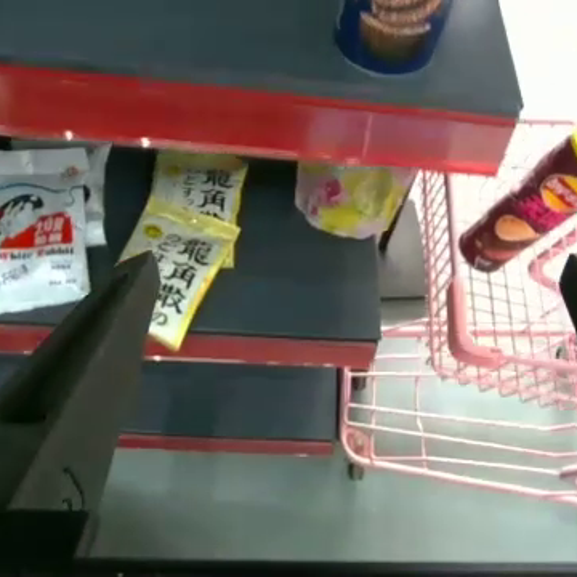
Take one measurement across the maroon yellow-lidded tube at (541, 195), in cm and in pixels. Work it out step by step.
Actual size ≈ 6.0 cm
Endpoints: (528, 176), (560, 222)
Size in pixels = sqrt((560 - 528)^2 + (222 - 176)^2) = 56 px
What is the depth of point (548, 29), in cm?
196.9
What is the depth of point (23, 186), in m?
0.681
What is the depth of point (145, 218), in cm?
71.7
